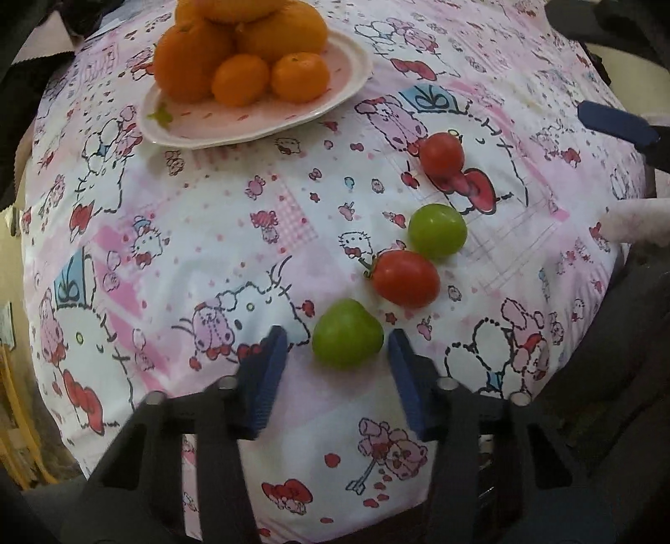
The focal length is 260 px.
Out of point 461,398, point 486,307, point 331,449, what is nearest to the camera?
point 461,398

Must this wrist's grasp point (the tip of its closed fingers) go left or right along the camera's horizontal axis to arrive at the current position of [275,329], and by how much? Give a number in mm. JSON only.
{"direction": "left", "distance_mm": 29}

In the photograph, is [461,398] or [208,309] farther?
[208,309]

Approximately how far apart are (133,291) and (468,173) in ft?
0.795

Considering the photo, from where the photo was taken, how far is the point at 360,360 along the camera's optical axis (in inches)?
4.40

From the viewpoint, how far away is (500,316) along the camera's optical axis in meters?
0.134

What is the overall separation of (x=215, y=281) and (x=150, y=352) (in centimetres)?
6.2

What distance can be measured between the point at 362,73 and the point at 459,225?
13.4 centimetres

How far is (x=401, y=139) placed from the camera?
168mm

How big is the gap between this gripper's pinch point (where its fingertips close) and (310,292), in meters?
0.026

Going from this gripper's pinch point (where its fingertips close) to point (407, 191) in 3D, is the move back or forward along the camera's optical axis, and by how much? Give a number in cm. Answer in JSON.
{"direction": "forward", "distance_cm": 2.9}

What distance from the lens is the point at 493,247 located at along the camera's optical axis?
149mm

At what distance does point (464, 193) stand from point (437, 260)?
58 mm

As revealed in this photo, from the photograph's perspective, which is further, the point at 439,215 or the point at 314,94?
the point at 314,94

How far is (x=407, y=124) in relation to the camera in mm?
172

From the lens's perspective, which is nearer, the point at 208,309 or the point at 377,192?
the point at 208,309

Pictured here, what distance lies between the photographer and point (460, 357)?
0.129 m

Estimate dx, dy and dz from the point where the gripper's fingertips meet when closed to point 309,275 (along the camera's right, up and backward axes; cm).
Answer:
(-1.4, 3.1, -0.9)

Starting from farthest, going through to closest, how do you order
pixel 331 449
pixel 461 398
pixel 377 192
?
pixel 377 192 > pixel 331 449 > pixel 461 398

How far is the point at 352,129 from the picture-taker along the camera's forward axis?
16.5cm

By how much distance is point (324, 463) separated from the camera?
111mm

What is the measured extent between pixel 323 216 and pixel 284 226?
24 mm

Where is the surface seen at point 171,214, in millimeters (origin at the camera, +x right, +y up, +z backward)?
(-107, 35, -141)

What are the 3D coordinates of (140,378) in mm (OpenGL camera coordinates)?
(-122, -69, -115)

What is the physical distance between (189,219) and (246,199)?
0.040 m

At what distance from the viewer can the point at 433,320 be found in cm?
13.6

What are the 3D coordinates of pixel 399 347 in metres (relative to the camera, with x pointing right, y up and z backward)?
(0.026, -0.033, -0.102)
